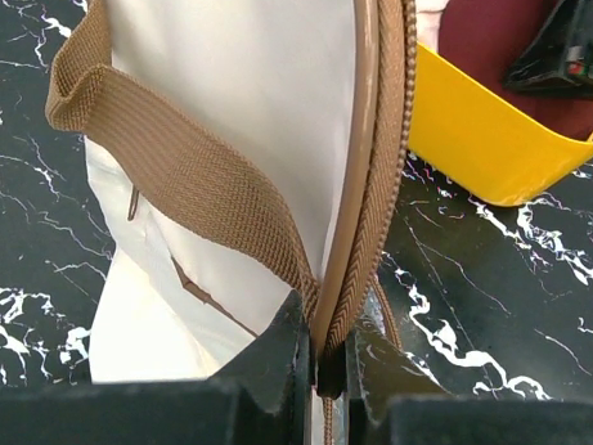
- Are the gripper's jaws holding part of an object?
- Yes, they are.
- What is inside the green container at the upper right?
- The container at the upper right is yellow rather than green, and it holds dark red and black items.
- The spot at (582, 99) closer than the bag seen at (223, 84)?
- no
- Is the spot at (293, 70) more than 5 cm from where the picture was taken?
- yes
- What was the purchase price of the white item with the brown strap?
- The photo cannot show that.
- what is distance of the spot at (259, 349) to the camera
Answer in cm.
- 10 cm
